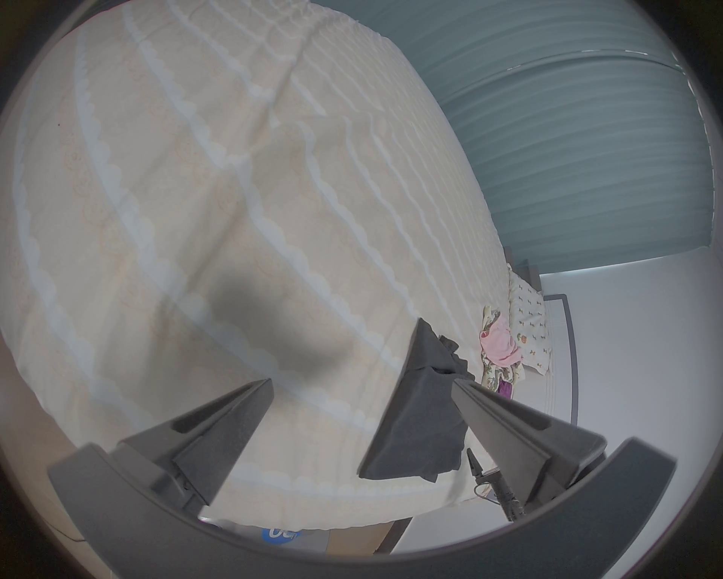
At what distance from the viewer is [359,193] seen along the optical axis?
21.6 cm

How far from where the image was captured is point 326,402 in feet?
0.505

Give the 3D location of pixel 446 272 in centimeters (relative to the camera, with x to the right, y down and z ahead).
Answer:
(16.9, -3.4, 36.4)

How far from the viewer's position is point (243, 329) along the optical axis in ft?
0.386

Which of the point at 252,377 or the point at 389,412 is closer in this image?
the point at 252,377

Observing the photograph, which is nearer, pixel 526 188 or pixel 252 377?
pixel 252 377

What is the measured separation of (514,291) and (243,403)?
151.8 centimetres

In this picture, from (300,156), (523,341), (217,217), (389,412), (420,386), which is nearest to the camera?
(217,217)

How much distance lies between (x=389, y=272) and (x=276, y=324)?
0.147m

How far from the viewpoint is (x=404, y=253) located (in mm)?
265

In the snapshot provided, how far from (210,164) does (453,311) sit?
0.414m

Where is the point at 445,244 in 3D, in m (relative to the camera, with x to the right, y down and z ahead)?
(0.175, -0.094, 0.378)

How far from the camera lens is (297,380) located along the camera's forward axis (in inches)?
5.49

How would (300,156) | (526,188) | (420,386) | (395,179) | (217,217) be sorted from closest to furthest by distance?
(217,217) → (300,156) → (420,386) → (395,179) → (526,188)

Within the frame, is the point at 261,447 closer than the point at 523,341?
Yes

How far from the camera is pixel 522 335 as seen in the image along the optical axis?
3.087 feet

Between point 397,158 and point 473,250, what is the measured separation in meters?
0.393

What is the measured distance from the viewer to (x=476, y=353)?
465 millimetres

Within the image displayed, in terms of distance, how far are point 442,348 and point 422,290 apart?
0.090 m

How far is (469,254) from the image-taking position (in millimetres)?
506

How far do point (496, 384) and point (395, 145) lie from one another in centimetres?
67.5

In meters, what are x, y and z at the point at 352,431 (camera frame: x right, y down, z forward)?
(-0.008, 0.139, 0.168)

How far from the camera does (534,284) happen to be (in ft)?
4.309
